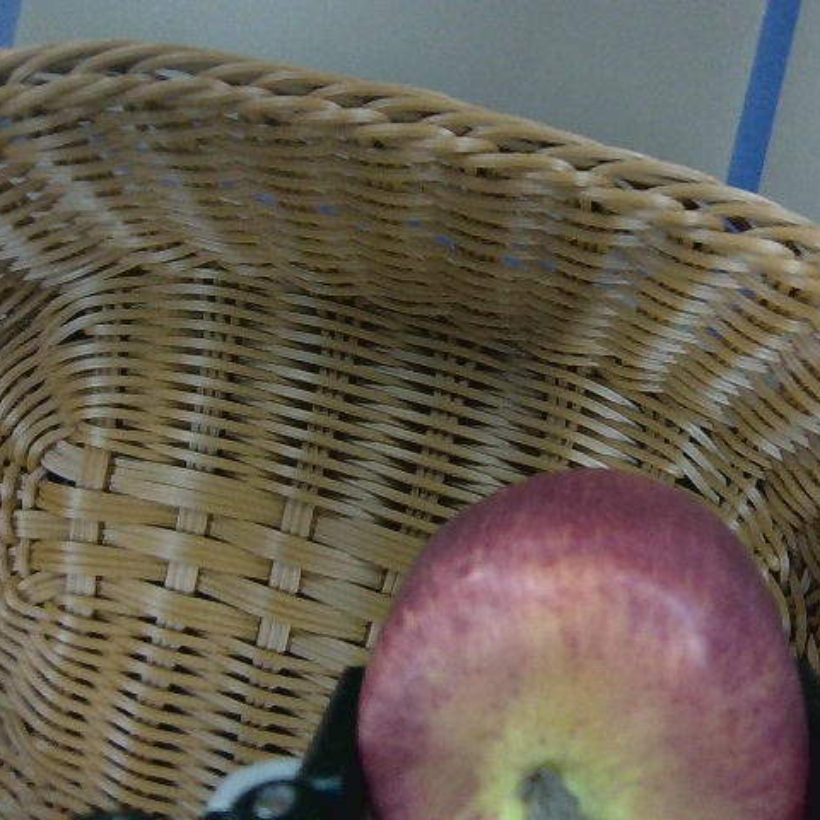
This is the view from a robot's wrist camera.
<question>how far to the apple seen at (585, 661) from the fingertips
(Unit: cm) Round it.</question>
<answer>The gap is 4 centimeters.</answer>
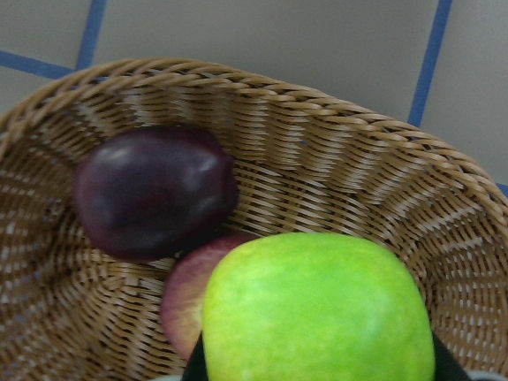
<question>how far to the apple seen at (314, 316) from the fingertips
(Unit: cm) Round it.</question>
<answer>The gap is 5 centimeters.</answer>
